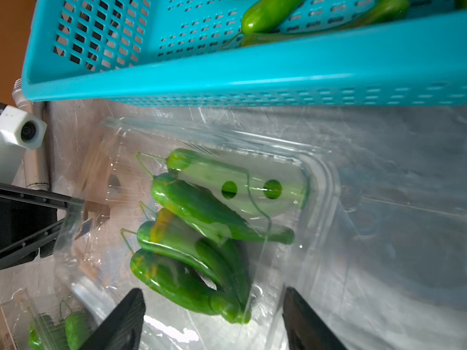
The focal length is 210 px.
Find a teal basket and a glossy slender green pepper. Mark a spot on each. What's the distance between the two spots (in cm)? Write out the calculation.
Teal basket: at (134, 48), depth ≈ 25.2 cm
Glossy slender green pepper: at (168, 275), depth ≈ 15.6 cm
Offset in the image plane ≈ 21.7 cm
Depth offset = 25.2 - 15.6 = 9.6 cm
Straight-line distance = √(offset in the image plane² + depth offset²) = √(21.7² + 9.6²) = 23.7 cm
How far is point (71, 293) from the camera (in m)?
0.295
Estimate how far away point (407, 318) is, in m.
0.119
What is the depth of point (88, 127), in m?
0.329
